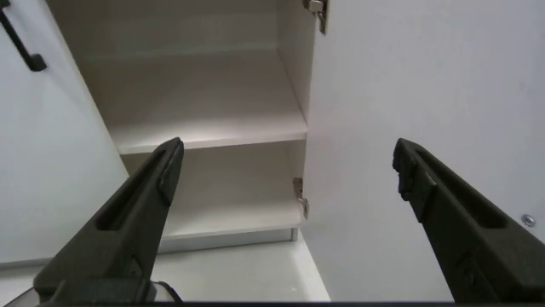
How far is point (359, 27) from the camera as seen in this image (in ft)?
0.998

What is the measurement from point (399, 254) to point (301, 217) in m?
0.397

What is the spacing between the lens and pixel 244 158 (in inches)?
34.28

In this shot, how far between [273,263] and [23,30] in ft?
2.294

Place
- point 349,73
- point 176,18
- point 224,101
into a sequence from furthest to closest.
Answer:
1. point 176,18
2. point 224,101
3. point 349,73

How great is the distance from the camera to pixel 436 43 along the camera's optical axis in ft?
0.679

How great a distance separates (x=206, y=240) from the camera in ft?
2.579

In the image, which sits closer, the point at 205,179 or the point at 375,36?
the point at 375,36

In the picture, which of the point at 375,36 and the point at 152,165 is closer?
the point at 152,165

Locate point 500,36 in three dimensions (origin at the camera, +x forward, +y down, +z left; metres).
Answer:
(0.161, -0.071, -0.138)

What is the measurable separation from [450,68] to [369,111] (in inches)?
4.63

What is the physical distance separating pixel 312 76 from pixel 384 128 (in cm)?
21.0

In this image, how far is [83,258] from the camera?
6.8 centimetres

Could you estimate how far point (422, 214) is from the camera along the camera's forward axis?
0.100 meters

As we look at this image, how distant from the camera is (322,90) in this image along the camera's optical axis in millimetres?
435

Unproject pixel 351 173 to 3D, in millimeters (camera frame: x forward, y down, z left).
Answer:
(383, 25, -115)

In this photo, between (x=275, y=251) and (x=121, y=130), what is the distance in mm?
509

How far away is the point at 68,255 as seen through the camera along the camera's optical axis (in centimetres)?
6.8

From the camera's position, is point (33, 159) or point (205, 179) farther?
point (205, 179)

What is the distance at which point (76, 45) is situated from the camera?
2.664ft

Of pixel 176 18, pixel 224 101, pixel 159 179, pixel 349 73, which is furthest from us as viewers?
pixel 176 18

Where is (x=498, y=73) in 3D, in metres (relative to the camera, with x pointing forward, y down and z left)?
(0.164, -0.049, -0.139)

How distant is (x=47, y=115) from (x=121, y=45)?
18.56 inches
